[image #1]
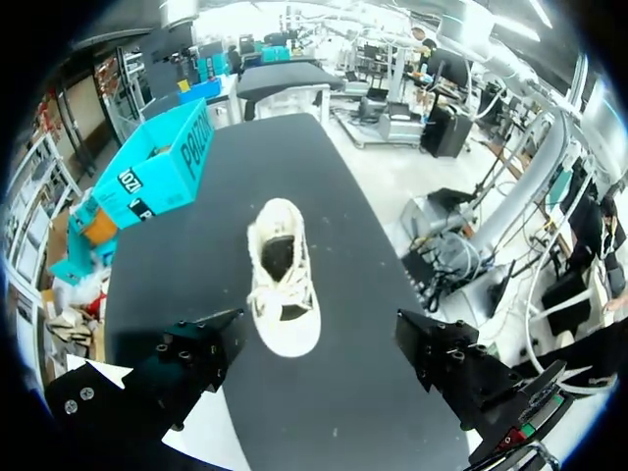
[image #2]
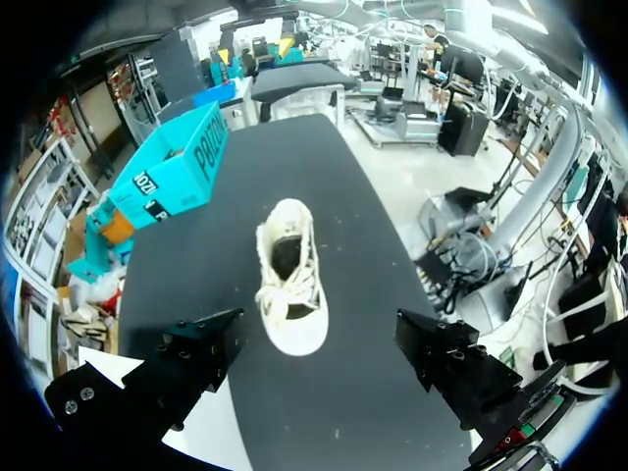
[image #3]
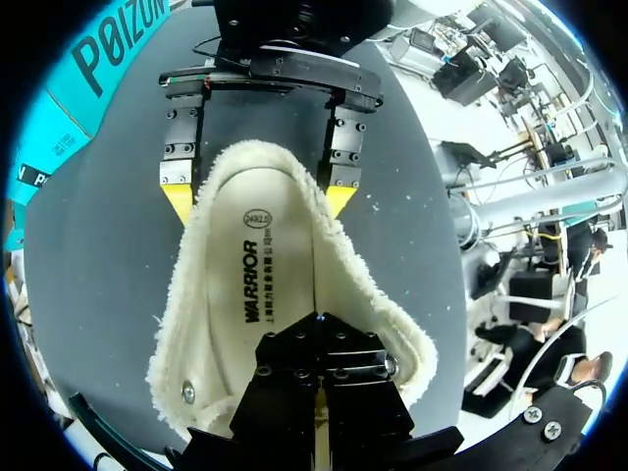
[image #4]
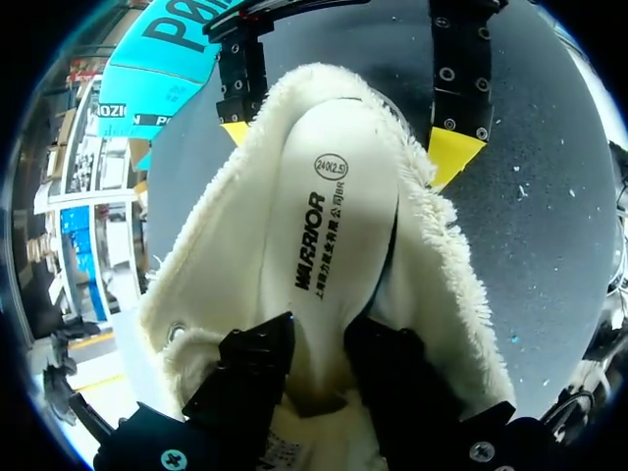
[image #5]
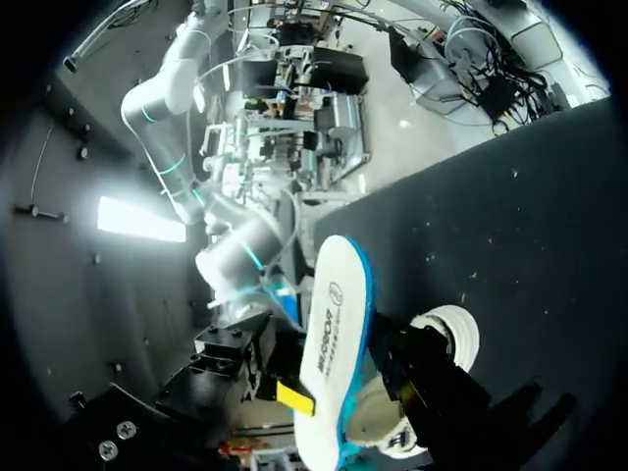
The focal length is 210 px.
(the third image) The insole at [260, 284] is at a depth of 12 cm.
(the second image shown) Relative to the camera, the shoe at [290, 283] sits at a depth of 26 cm.
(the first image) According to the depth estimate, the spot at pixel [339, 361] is 27 cm from the camera.
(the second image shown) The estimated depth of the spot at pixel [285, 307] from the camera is 25 cm.
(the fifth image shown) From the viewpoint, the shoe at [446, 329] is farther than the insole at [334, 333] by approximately 4 cm.
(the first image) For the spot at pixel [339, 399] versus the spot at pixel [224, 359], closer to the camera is the spot at pixel [224, 359].
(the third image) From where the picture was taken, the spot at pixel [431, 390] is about 17 cm away.
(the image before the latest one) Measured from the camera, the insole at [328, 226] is 10 cm away.
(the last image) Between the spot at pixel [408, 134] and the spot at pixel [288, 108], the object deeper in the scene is the spot at pixel [288, 108].
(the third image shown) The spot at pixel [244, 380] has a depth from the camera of 11 cm.
